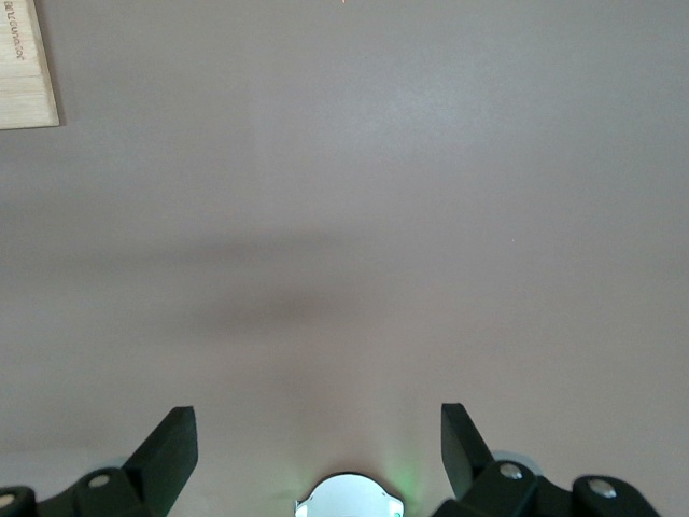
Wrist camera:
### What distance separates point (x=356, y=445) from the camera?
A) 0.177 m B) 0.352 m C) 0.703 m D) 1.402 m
C) 0.703 m

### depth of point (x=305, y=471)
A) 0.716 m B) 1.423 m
A) 0.716 m

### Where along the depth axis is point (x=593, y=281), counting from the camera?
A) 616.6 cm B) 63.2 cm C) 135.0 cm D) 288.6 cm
B) 63.2 cm

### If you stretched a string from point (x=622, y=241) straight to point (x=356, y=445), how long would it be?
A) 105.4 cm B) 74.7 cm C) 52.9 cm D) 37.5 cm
C) 52.9 cm

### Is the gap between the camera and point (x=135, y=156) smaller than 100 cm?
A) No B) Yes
B) Yes

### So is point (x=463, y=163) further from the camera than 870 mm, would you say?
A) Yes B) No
B) No

